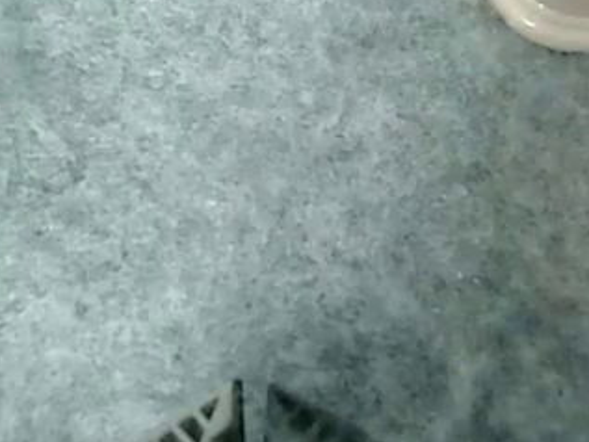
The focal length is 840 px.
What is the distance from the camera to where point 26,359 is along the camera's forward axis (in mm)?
149

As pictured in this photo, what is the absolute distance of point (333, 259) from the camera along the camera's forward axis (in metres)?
0.15

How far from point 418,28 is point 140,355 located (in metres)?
0.08

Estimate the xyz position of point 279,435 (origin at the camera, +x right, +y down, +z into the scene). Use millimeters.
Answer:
(-2, 29, 114)

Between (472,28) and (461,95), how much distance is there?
0.043 feet

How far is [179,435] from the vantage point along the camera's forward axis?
0.367 feet

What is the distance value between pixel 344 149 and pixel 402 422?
1.98 inches

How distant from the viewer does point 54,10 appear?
160mm

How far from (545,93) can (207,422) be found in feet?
0.29

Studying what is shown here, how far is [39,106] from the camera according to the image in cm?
15.7

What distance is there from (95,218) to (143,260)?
0.039 ft

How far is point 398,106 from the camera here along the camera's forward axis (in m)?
0.16

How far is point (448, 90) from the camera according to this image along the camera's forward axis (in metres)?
0.16

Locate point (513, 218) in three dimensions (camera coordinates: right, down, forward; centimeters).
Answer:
(4.0, 0.0, 15.4)

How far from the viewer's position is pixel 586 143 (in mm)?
156

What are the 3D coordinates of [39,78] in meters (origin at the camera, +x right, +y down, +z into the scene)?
(-0.047, -0.026, 0.158)

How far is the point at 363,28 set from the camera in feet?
0.52
